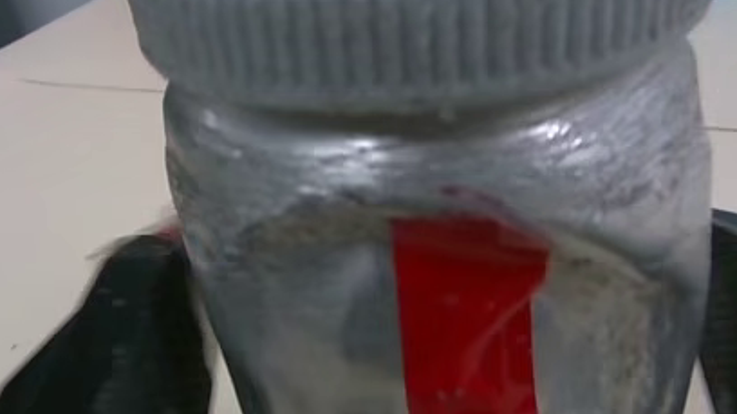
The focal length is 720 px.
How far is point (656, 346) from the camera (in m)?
0.064
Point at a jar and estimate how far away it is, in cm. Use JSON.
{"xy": [438, 149], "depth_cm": 5.5}
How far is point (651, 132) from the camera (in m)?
0.058
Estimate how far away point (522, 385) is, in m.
0.062
